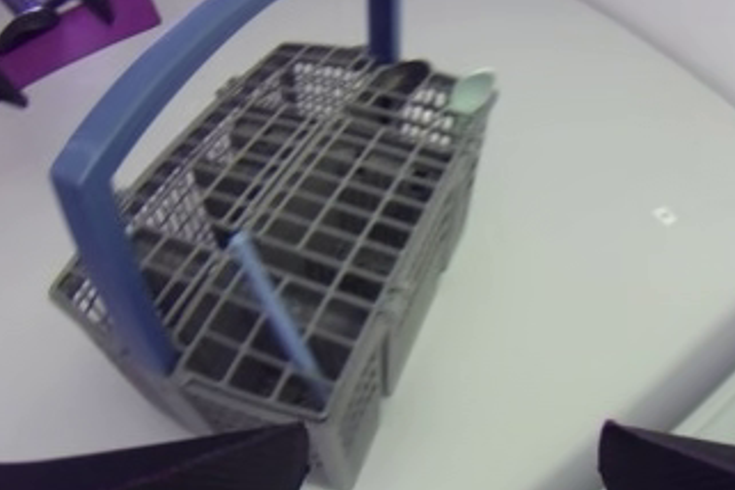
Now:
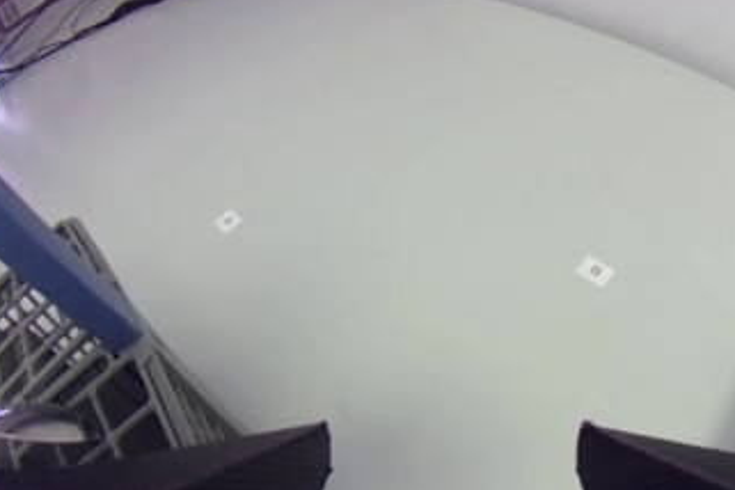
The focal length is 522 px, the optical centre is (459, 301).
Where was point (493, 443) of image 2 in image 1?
[586, 281]
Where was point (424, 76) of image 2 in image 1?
[568, 66]
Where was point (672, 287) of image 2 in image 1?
[704, 240]
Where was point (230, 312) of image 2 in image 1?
hidden
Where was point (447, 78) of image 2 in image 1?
[584, 73]
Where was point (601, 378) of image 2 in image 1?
[654, 270]
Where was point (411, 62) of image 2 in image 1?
[559, 53]
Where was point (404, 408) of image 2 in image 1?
[536, 247]
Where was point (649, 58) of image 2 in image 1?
[723, 106]
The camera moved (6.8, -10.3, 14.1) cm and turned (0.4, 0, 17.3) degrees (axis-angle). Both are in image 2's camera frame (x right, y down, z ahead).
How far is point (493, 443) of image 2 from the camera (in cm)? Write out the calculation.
In image 1: (586, 281)
Lens distortion: small
With the camera's turn undone = (586, 281) rotated by (-0.4, 0, -17.3) degrees = (575, 248)
Disparity in y = 248 - 443 = -195 px
Pixels from centre = 248 - 301 = -53 px
Depth = (focal length * move down - pixels from centre * move ahead) / disparity = (522 * (-10.3) - (-53) * 14.1) / (-195) = (-5376.6 - (-747.3)) / (-195) = -4629.3 / (-195) = 23.7 cm
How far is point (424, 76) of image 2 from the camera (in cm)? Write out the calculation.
In image 1: (568, 66)
Lens distortion: too large to triangulate
Depth by eye ≈ 40.4 cm
